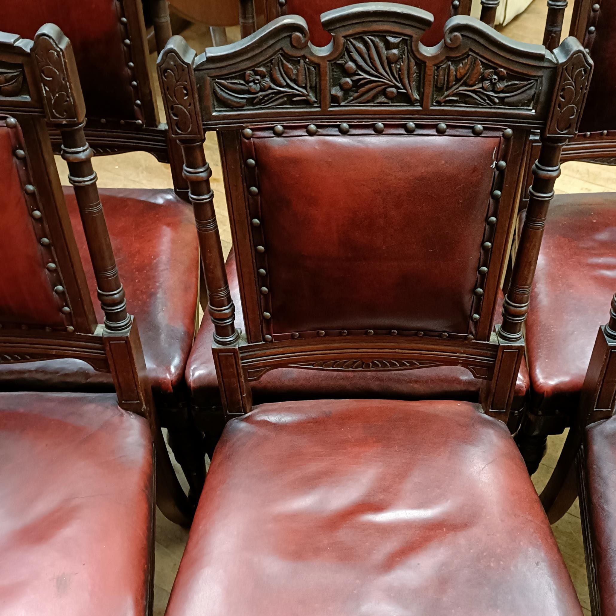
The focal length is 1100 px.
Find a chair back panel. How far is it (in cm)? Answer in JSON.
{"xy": [372, 229], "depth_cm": 123.3}
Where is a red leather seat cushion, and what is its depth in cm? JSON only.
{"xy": [329, 380], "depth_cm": 142.2}
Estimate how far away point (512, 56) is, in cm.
112.5
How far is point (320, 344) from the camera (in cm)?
133.9
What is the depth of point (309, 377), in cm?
142.6
